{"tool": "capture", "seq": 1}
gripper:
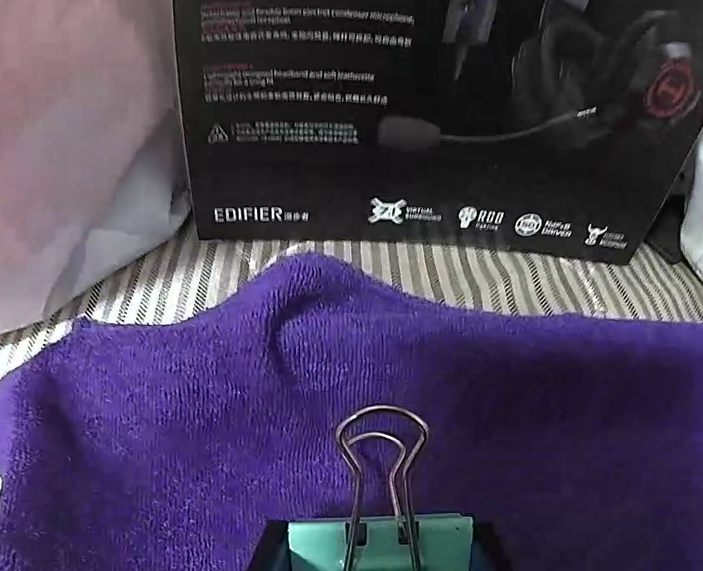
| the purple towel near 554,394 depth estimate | 15 centimetres. |
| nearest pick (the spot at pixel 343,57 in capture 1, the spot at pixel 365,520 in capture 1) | The spot at pixel 365,520 in capture 1. |
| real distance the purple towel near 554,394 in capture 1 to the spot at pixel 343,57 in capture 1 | 13 centimetres. |
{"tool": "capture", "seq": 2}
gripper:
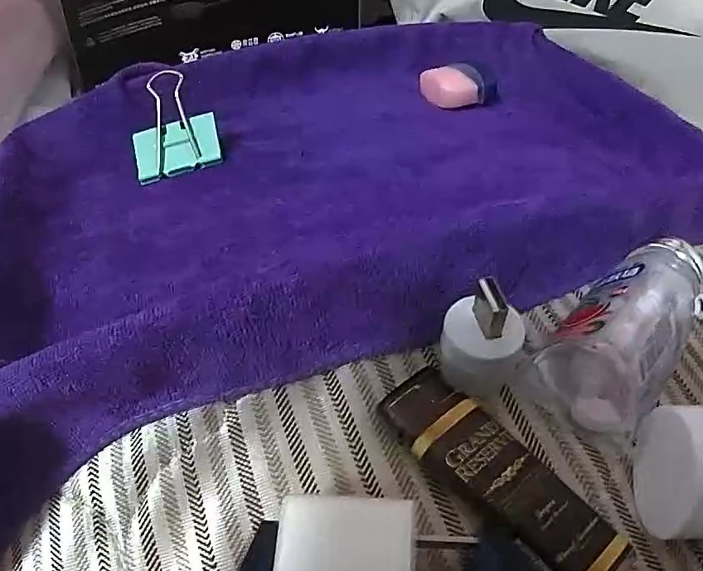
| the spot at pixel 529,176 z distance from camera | 23 centimetres. |
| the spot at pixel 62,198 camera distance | 23 centimetres. |
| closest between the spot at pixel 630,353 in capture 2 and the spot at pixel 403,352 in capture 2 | The spot at pixel 630,353 in capture 2. |
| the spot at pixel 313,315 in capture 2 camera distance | 14 centimetres. |
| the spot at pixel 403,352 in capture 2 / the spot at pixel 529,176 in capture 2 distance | 12 centimetres. |
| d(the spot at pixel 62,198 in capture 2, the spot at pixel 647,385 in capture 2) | 26 centimetres. |
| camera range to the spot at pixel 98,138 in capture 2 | 25 centimetres. |
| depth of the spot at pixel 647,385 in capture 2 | 12 centimetres. |
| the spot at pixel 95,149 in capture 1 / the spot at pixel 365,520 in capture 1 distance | 15 centimetres. |
